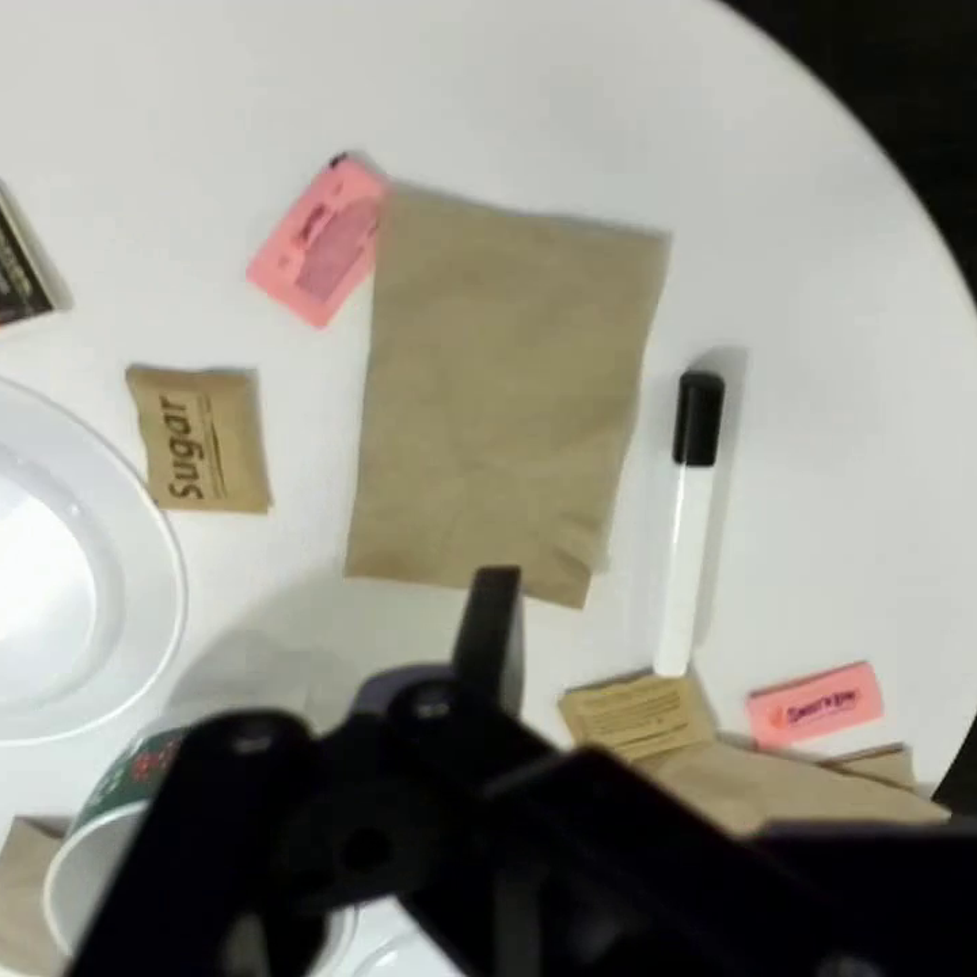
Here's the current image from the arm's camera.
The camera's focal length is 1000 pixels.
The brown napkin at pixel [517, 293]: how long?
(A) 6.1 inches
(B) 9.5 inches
(A) 6.1 inches
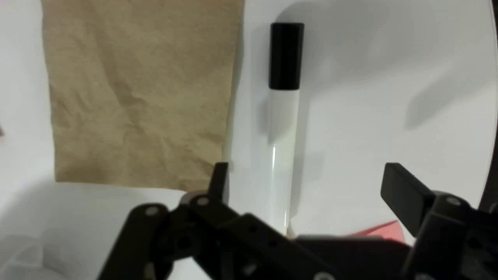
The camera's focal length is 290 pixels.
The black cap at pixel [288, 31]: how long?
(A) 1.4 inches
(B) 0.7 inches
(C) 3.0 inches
(A) 1.4 inches
